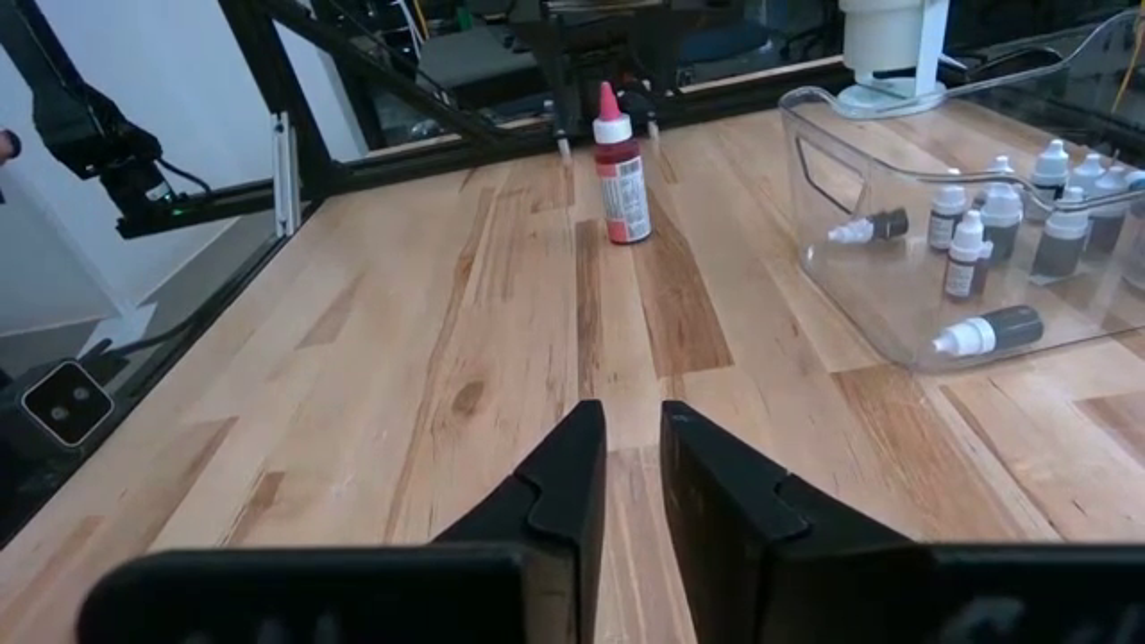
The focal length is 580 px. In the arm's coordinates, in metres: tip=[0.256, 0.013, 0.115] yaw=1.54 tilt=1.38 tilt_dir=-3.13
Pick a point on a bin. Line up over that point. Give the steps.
Bin: at (931, 340)
Going straight down, the gripper lands: below the picture
Error right in the picture ≈ 0.145 m
Error up in the picture ≈ 0.159 m
Picture right, in the arm's axes = (cos(yaw), sin(yaw)) = (cos(1.54), sin(1.54)) = (0.031, 1.000)
Picture up, in the arm's axes = (-sin(yaw), cos(yaw)) = (-1.000, 0.031)
Move = error right * picture right + error up * picture up = 0.145 * (0.031, 1.000) + 0.159 * (-1.000, 0.031) = (-0.155, 0.150) m
Target = tip + move = (0.256, 0.013) + (-0.155, 0.150) = (0.101, 0.163) m
Distance to move = sqrt((-0.155)^2 + 0.150^2) = 0.216 m
Already lined up (within 0.02 m)? 0.216 >= 0.02, so no
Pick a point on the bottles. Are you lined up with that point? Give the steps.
Bottles: at (1002, 226)
Going straight down, the gripper lands: below the picture
Error right in the picture ≈ 0.216 m
Error up in the picture ≈ 0.227 m
Picture right, in the arm's axes = (cos(yaw), sin(yaw)) = (cos(1.54), sin(1.54)) = (0.031, 1.000)
Picture up, in the arm's axes = (-sin(yaw), cos(yaw)) = (-1.000, 0.031)
Move = error right * picture right + error up * picture up = 0.216 * (0.031, 1.000) + 0.227 * (-1.000, 0.031) = (-0.220, 0.223) m
Target = tip + move = (0.256, 0.013) + (-0.220, 0.223) = (0.036, 0.236) m
Distance to move = sqrt((-0.220)^2 + 0.223^2) = 0.313 m
Lined up (within 0.02 m)? 0.313 >= 0.02, so no
